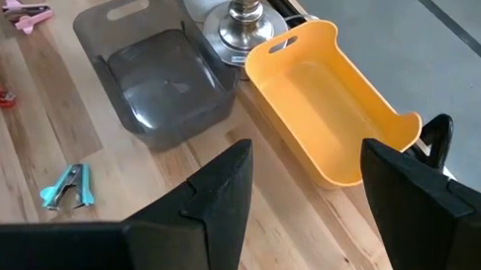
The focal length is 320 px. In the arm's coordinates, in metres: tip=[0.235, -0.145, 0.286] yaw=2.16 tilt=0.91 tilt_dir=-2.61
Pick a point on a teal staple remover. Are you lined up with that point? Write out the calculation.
Teal staple remover: pixel (67, 185)
Going straight down, the gripper lands at: (272, 249)
Offset right in the picture ≈ -0.235 m
Offset up in the picture ≈ 0.060 m
Picture right, in the arm's axes = (cos(yaw), sin(yaw)) = (cos(2.16), sin(2.16)) = (-0.556, 0.831)
Picture up, in the arm's axes = (-sin(yaw), cos(yaw)) = (-0.831, -0.556)
Move = offset right × picture right + offset up × picture up = -0.235 × (-0.556, 0.831) + 0.060 × (-0.831, -0.556) = (0.081, -0.229) m
New position = tip + move = (0.235, -0.145) + (0.081, -0.229) = (0.316, -0.374) m
Length of the move = √(0.081² + (-0.229)²) = 0.243 m
Lined up (within 0.02 m)? 0.243 ≥ 0.02, so no
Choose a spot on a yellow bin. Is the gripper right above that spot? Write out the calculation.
Yellow bin: pixel (330, 111)
Going straight down, the gripper lands at: (272, 249)
Offset right in the picture ≈ 0.079 m
Offset up in the picture ≈ 0.177 m
Picture right, in the arm's axes = (cos(yaw), sin(yaw)) = (cos(2.16), sin(2.16)) = (-0.556, 0.831)
Picture up, in the arm's axes = (-sin(yaw), cos(yaw)) = (-0.831, -0.556)
Move = offset right × picture right + offset up × picture up = 0.079 × (-0.556, 0.831) + 0.177 × (-0.831, -0.556) = (-0.191, -0.033) m
New position = tip + move = (0.235, -0.145) + (-0.191, -0.033) = (0.044, -0.178) m
Length of the move = √((-0.191)² + (-0.033)²) = 0.194 m
Lined up (within 0.02 m)? 0.194 ≥ 0.02, so no
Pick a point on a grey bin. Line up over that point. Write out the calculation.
Grey bin: pixel (161, 75)
Going straight down, the gripper lands at: (272, 249)
Offset right in the picture ≈ -0.163 m
Offset up in the picture ≈ 0.223 m
Picture right, in the arm's axes = (cos(yaw), sin(yaw)) = (cos(2.16), sin(2.16)) = (-0.556, 0.831)
Picture up, in the arm's axes = (-sin(yaw), cos(yaw)) = (-0.831, -0.556)
Move = offset right × picture right + offset up × picture up = -0.163 × (-0.556, 0.831) + 0.223 × (-0.831, -0.556) = (-0.095, -0.259) m
New position = tip + move = (0.235, -0.145) + (-0.095, -0.259) = (0.140, -0.404) m
Length of the move = √((-0.095)² + (-0.259)²) = 0.276 m
Lined up to begin with (within 0.02 m)? 0.276 ≥ 0.02, so no
